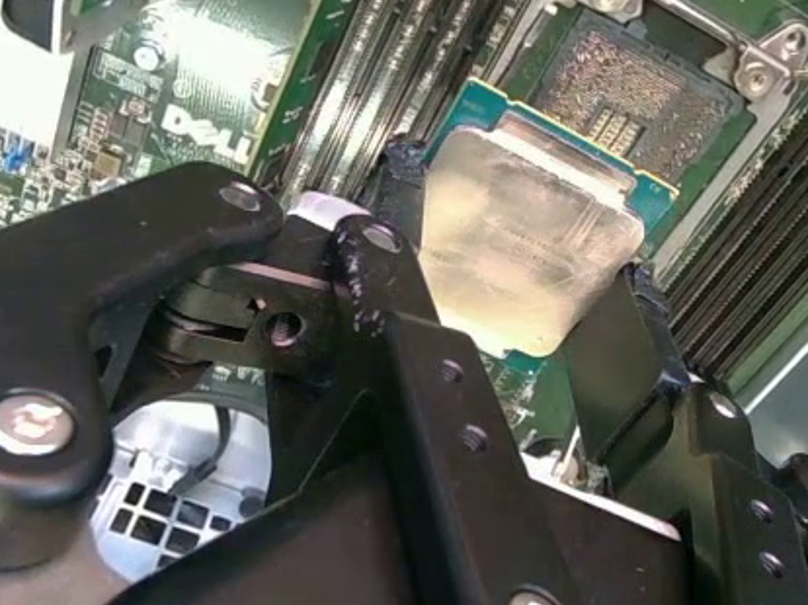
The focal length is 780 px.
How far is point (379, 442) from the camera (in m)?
0.09
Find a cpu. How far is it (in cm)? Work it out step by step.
Pixel: (525, 237)
Edges: (424, 174), (606, 285)
Size in pixels = √((606 - 424)² + (285 - 174)²) = 213 px
True size ≈ 4.2 cm
Depth = focal length × true size / size in pixels = 780 × 4.2 / 213 = 15.4 cm
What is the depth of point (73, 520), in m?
0.06
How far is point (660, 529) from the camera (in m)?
0.09
